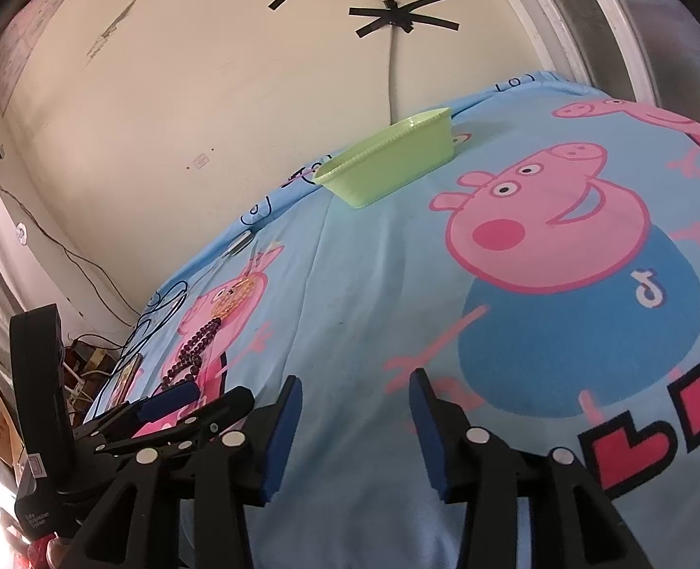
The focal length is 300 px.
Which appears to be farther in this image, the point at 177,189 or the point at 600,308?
the point at 177,189

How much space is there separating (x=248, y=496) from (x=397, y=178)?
0.983ft

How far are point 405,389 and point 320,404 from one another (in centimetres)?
4.5

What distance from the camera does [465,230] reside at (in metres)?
0.180

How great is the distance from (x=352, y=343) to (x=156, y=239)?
2.382 feet

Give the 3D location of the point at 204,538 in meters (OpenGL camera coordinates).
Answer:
(-0.029, -0.049, -0.037)

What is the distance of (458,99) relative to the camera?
46.7 cm

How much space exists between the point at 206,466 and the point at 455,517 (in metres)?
0.079

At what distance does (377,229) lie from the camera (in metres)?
0.253

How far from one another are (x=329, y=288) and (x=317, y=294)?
0.46 inches

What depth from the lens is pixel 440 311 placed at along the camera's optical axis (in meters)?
0.143

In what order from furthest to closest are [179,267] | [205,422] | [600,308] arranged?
1. [179,267]
2. [205,422]
3. [600,308]

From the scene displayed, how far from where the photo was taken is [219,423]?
136 millimetres

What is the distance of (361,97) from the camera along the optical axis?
489 mm

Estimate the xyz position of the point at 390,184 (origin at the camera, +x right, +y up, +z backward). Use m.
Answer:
(0.042, 0.106, -0.300)

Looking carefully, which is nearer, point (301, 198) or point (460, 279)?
point (460, 279)

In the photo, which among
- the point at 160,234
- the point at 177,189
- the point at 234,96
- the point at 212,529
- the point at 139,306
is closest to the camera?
the point at 212,529

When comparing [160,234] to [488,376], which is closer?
[488,376]

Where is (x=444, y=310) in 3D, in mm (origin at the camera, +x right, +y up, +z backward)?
(47, -12, -142)

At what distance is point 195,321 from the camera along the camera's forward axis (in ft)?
1.220

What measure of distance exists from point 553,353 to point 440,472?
0.217 feet

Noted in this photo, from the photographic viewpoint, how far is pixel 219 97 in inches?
18.93

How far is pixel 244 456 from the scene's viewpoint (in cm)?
6.7
